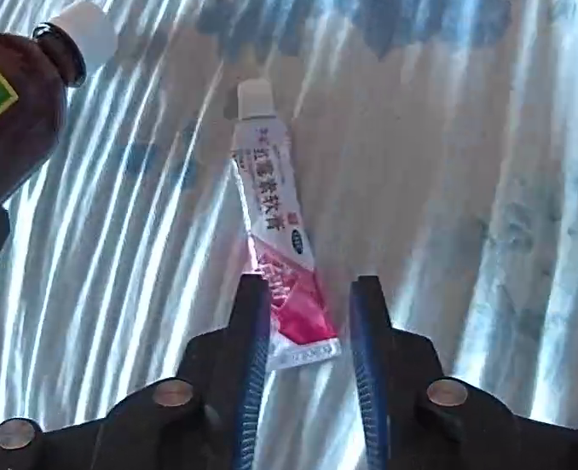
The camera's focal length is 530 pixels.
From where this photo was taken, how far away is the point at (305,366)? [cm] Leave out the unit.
17.4
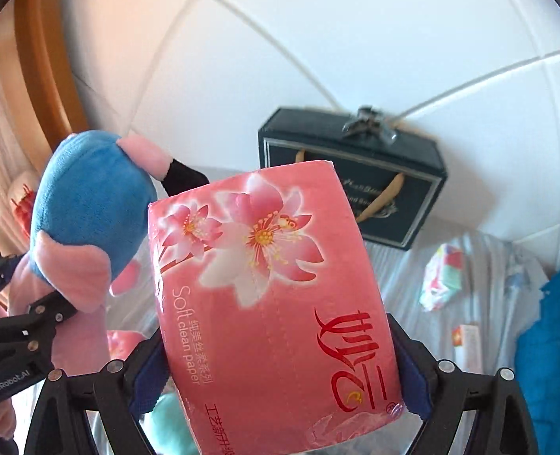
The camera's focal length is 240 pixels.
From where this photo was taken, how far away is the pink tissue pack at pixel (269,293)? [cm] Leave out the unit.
9.2
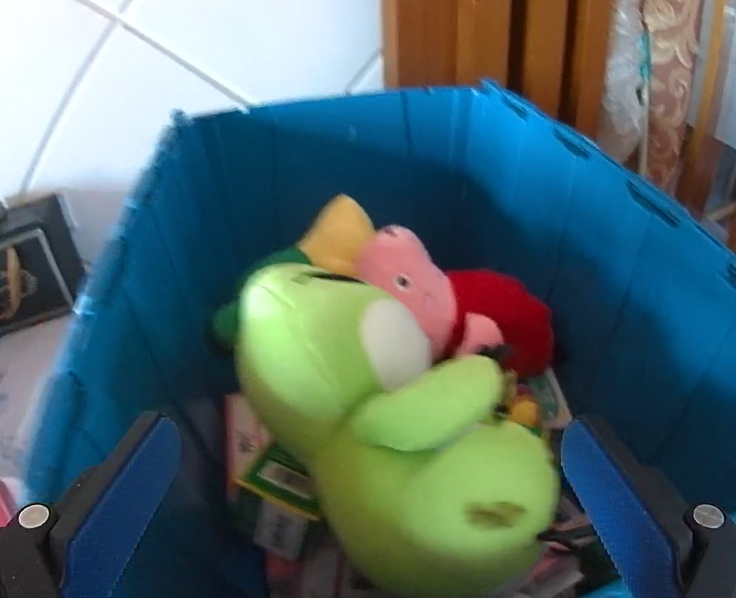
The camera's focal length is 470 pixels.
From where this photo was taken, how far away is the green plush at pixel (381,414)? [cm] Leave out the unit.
20.1
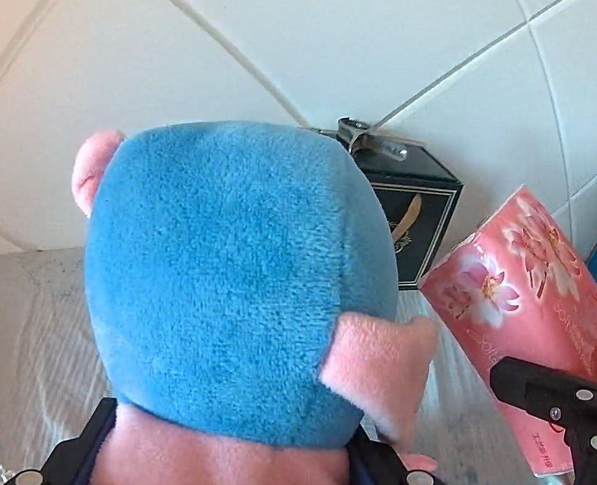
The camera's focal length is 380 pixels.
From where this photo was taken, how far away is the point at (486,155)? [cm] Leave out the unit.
61.1
